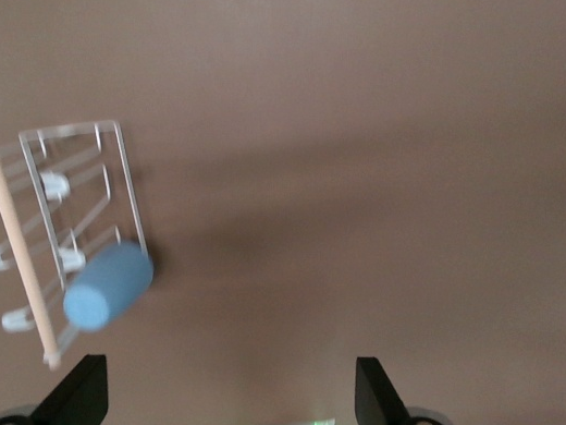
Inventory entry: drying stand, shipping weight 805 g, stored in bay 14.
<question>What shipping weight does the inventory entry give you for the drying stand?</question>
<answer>The drying stand's shipping weight is 805 g.</answer>
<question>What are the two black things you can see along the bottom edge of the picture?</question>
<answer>They are the fingers of your gripper.</answer>
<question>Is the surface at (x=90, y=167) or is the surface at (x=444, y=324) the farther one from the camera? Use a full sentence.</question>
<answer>In terms of distance to the camera, between the surface at (x=90, y=167) and the surface at (x=444, y=324) the larger belongs to the surface at (x=444, y=324).</answer>
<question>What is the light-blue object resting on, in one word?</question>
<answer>Rack</answer>
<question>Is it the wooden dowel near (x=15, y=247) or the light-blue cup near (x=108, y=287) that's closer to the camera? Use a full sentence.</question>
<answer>Weighing the wooden dowel near (x=15, y=247) against the light-blue cup near (x=108, y=287) for camera distance, the nearer is the wooden dowel.</answer>
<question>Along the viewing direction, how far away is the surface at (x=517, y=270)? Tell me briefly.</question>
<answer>From the lens, the surface at (x=517, y=270) is about 60.8cm away.</answer>
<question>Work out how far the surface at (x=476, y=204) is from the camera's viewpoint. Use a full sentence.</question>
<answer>Seen from the camera, the surface at (x=476, y=204) lies at a depth of 57.2cm.</answer>
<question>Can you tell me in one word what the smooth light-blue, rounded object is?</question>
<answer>Cup</answer>
